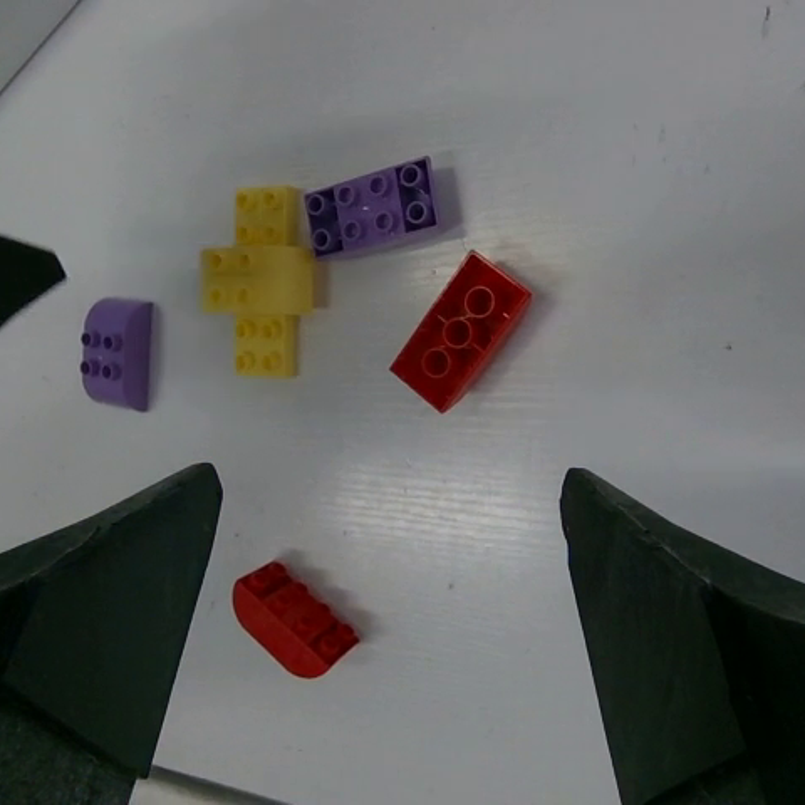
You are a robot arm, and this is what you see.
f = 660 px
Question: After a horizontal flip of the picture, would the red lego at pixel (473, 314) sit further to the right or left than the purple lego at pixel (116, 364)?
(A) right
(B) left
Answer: (B)

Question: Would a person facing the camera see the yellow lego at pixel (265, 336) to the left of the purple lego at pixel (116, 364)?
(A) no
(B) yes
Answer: (B)

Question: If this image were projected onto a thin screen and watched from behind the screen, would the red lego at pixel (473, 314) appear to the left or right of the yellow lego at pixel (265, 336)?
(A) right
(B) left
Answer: (B)

